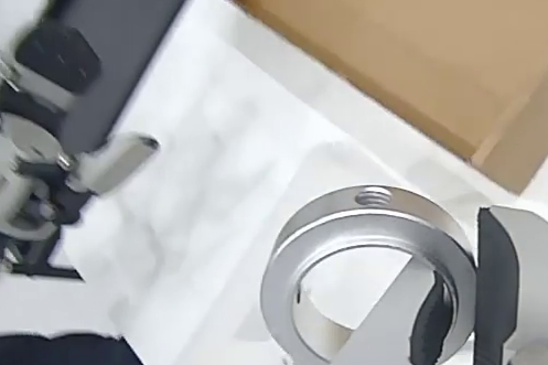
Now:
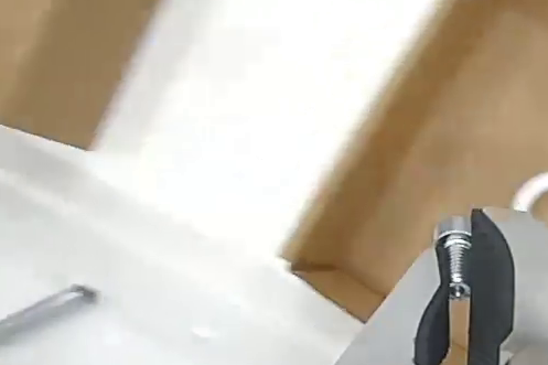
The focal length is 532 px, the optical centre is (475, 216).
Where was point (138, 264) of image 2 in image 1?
out of view
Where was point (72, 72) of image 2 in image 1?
[535, 126]
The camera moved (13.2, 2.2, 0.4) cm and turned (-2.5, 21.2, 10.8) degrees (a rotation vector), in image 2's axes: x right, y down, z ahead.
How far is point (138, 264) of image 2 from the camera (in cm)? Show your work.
In image 1: out of view, so can't triangulate
Depth by eye: about 31.1 cm
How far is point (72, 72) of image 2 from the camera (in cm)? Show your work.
In image 1: (535, 126)
Lens distortion: too large to triangulate
Depth by eye: about 27.9 cm
